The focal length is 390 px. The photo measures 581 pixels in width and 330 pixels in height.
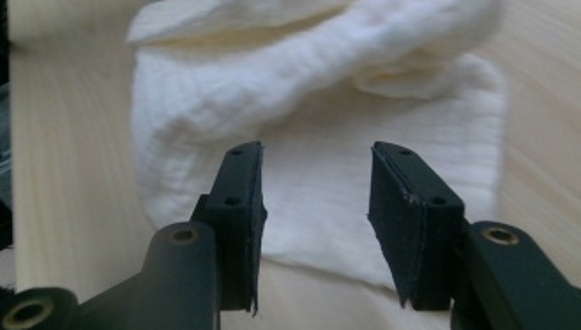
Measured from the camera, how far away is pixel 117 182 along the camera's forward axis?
0.21 m

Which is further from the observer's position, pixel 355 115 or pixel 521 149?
pixel 355 115

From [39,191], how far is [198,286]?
8.00 inches

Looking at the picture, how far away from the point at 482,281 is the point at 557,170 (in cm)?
13.3

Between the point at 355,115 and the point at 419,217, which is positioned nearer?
the point at 419,217

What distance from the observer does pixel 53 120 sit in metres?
0.25

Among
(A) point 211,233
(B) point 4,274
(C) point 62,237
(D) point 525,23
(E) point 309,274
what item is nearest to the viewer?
(A) point 211,233

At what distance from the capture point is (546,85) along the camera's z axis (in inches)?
7.50

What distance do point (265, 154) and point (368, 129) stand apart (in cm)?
5.4

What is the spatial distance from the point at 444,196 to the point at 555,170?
0.399 ft

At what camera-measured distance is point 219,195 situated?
7.6cm

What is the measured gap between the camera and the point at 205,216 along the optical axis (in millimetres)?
72

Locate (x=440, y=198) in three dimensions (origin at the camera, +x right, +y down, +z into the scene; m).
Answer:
(0.029, 0.006, 0.075)

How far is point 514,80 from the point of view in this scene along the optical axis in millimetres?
196

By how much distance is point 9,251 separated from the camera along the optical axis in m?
0.28

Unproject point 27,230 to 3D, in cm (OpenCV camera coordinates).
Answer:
(-13.7, 3.4, 19.8)

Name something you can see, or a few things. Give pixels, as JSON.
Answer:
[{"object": "towel", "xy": [316, 71]}]

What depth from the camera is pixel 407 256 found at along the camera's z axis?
80 mm
